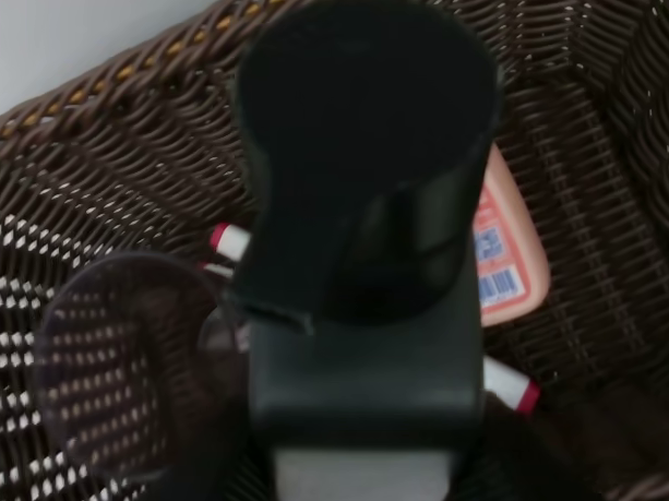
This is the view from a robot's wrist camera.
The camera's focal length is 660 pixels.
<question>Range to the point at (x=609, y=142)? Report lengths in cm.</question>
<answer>Somewhere near 27 cm.</answer>
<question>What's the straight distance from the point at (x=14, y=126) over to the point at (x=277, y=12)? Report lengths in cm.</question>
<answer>Around 11 cm, point to point.</answer>
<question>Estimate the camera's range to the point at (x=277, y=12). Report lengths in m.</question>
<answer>Depth: 0.23 m.</answer>
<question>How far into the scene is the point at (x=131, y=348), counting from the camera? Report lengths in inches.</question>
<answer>The point at (x=131, y=348) sits about 12 in away.</answer>
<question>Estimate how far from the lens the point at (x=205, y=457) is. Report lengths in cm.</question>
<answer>9 cm from the camera.</answer>
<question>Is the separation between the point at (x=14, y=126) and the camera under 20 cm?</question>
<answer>No.</answer>
